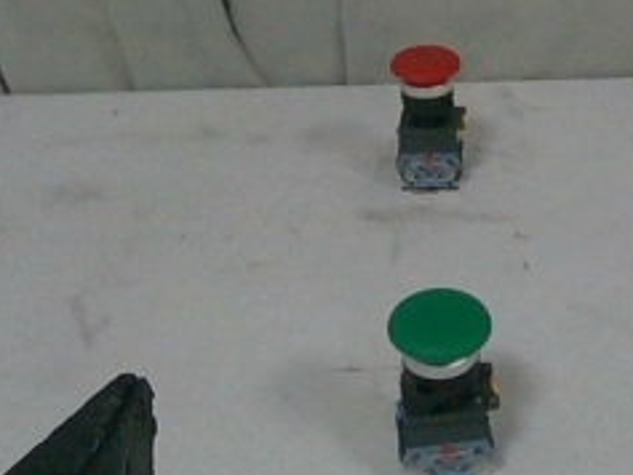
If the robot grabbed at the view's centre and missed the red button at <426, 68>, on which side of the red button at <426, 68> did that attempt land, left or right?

left

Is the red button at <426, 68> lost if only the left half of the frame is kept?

yes

